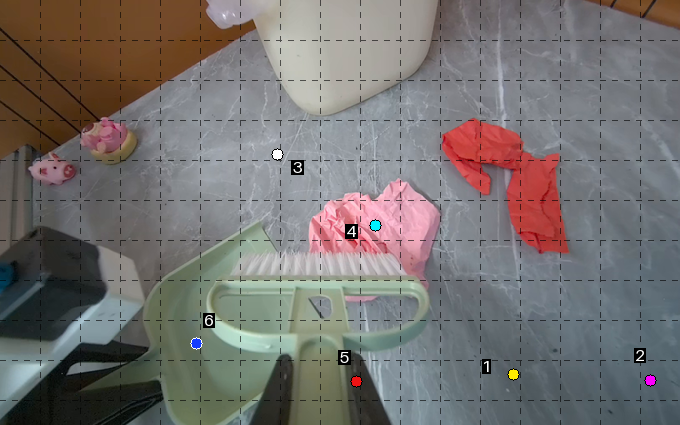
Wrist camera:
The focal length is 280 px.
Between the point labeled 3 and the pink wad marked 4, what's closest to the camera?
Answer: pink wad marked 4
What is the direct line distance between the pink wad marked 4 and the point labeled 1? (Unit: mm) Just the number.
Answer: 135
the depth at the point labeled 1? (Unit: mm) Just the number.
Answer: 196
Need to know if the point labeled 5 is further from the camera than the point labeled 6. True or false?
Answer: False.
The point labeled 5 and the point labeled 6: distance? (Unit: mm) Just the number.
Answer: 202
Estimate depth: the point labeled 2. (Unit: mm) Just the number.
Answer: 187
